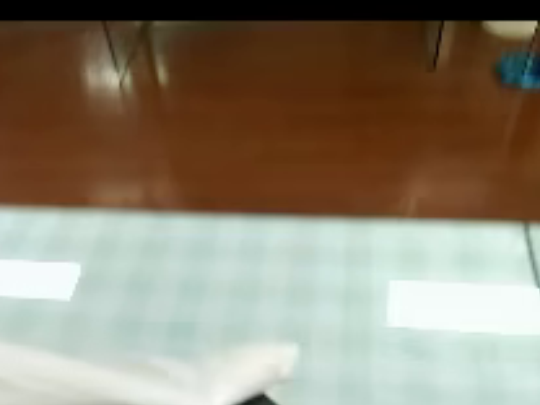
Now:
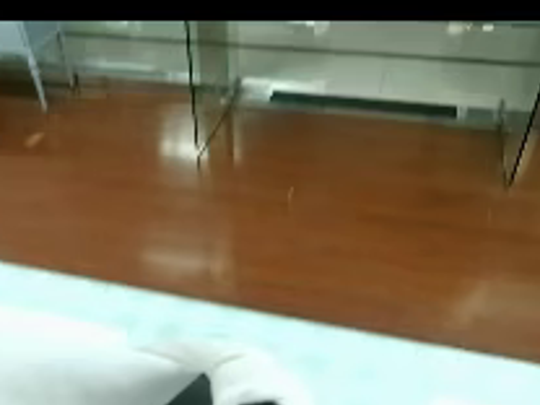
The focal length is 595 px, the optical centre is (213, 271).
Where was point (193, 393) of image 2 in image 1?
on the gripper
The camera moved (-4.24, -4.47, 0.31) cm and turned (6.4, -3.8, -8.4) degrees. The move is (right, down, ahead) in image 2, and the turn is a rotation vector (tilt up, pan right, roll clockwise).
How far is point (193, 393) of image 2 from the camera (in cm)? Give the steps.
In image 1: it moves with the camera, so can't triangulate
Estimated depth ~ 17.3 cm
